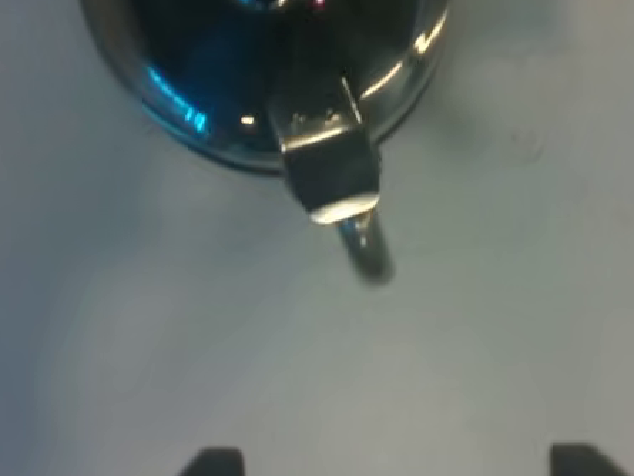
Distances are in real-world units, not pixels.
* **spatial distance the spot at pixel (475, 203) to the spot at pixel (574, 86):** 0.045 metres.
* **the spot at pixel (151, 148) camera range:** 0.255 metres.
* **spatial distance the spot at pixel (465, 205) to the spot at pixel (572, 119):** 0.040 metres.
